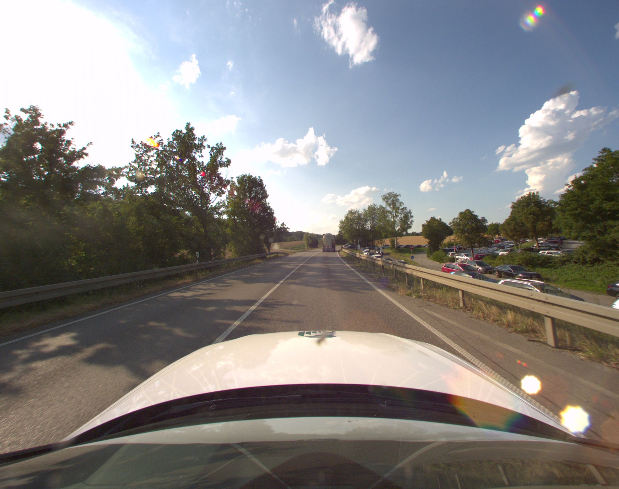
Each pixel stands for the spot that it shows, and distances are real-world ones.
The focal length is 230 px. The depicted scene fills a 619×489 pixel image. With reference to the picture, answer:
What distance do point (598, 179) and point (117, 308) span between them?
4731 cm

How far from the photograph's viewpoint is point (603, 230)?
23.7 metres

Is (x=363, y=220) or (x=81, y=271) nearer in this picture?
(x=81, y=271)

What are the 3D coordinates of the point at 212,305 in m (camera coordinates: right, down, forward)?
(-2.64, 1.59, 6.03)

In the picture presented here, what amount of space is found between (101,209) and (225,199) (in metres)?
14.5

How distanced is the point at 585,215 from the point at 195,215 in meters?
38.4

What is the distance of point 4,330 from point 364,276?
412 inches

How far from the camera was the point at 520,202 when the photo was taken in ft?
164

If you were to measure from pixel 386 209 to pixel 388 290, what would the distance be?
5540 cm

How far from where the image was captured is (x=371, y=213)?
3090 inches

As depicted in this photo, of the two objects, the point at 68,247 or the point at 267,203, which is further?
the point at 267,203

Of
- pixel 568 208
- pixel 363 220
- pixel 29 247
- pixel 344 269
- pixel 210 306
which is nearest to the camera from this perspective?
pixel 210 306

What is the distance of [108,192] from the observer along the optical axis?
9891 mm

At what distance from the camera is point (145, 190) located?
16.0 m

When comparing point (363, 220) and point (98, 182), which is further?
point (363, 220)

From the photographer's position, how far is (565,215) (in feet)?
83.1

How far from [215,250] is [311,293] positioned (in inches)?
599

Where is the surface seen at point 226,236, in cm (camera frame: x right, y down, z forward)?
(-795, -64, 2109)

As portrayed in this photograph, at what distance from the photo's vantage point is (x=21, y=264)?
7054 millimetres

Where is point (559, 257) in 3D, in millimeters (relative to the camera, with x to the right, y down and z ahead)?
(29298, 1697, 27639)

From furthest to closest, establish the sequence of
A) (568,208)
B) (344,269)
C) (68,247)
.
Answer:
(568,208)
(344,269)
(68,247)

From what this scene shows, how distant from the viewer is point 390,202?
2340 inches

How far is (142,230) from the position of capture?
13131 mm
